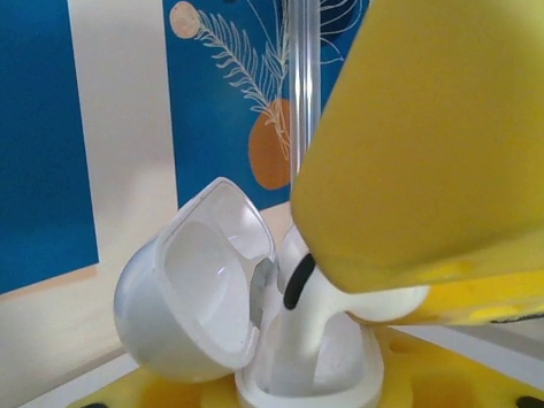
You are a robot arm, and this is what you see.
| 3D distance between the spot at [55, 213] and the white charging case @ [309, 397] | 54.4 centimeters. |
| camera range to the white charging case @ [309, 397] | 7.1 centimeters. |
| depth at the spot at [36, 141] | 51.9 centimeters. |
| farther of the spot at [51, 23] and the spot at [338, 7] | The spot at [338, 7]. |
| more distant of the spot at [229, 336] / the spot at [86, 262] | The spot at [86, 262]. |
